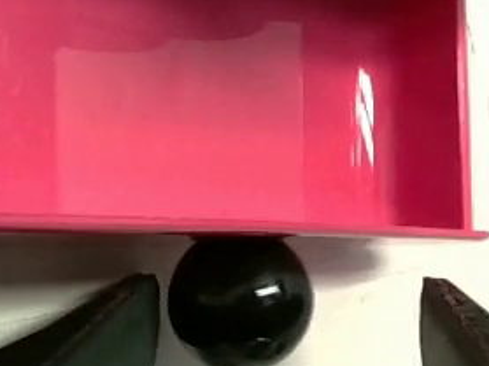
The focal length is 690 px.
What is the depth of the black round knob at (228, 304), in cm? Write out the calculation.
Real span ≈ 2.9 cm
Edges: (169, 304), (311, 304)
Span in pixels = 311 - 169 = 142 px
Depth = focal length · real span / span in pixels = 690 · 2.9 / 142 = 14.1 cm
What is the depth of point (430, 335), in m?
0.138
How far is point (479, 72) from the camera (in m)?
0.326
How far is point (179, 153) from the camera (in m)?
0.163
